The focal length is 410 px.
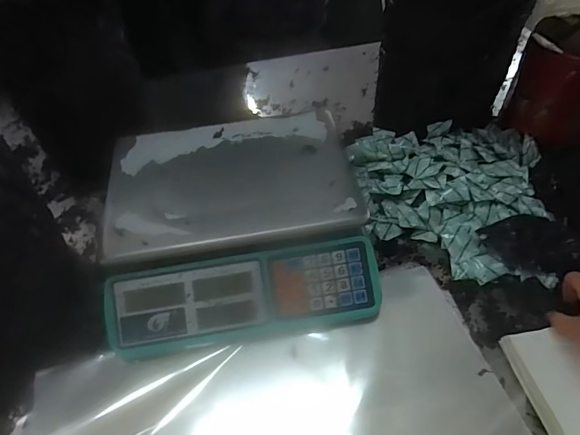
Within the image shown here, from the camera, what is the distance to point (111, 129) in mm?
682

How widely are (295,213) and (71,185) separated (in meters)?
0.446

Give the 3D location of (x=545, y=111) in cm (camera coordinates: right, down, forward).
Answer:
(39.2, -16.3, 62.9)

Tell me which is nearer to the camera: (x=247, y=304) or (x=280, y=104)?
(x=247, y=304)

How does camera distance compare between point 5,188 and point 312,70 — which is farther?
point 312,70

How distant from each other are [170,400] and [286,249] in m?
0.218

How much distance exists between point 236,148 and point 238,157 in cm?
1.6

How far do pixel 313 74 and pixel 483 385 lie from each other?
2.240 ft

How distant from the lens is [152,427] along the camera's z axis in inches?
17.99

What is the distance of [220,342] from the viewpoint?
493 mm

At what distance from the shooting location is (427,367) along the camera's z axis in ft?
1.600

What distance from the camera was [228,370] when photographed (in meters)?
0.488

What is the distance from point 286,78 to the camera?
891 mm

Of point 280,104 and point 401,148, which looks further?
point 280,104

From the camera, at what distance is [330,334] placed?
1.645 feet

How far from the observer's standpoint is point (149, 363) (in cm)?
47.6

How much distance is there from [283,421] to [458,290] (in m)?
0.281

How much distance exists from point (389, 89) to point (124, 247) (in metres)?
0.481

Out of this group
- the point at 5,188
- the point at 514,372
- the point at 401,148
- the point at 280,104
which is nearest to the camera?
the point at 5,188

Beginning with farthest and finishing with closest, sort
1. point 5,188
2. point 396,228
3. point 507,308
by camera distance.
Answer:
point 396,228 > point 507,308 > point 5,188

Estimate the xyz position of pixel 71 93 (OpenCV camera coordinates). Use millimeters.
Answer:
(-330, -187, 618)

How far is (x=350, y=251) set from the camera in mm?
500

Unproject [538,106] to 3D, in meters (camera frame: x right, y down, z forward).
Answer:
(0.390, -0.174, 0.643)
